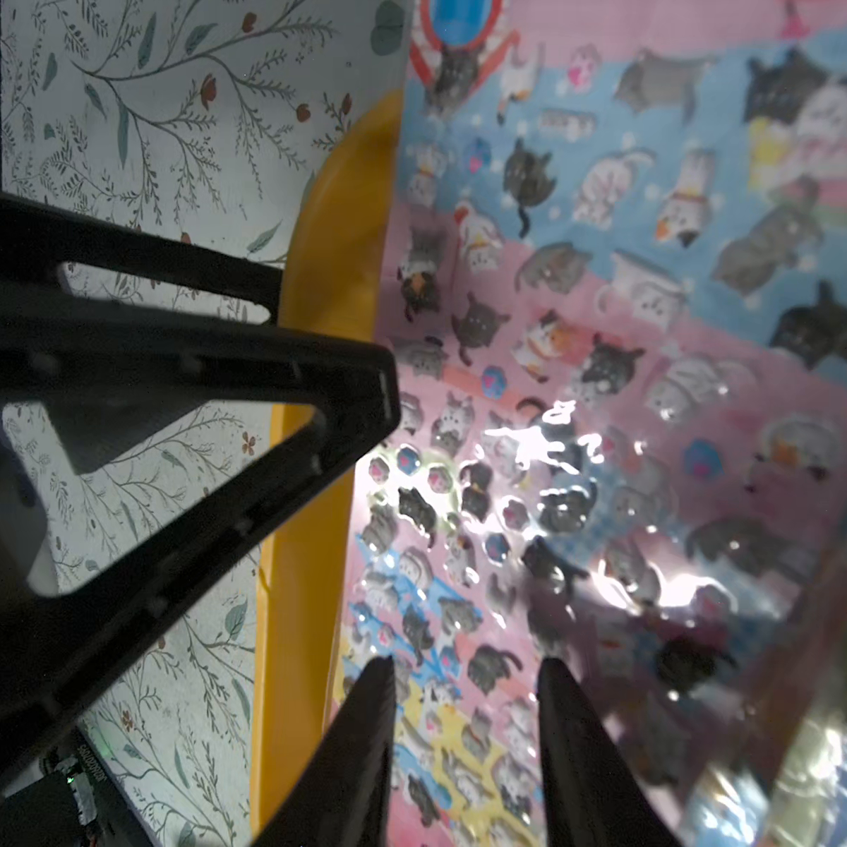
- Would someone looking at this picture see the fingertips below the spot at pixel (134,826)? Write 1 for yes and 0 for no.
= 0
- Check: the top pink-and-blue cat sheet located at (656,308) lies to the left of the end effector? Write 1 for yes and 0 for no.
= 0
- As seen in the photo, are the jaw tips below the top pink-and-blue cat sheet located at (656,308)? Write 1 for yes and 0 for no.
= 1
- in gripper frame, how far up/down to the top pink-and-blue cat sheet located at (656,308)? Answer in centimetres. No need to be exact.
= up 7
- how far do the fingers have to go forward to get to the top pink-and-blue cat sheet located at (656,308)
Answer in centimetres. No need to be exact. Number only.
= 1
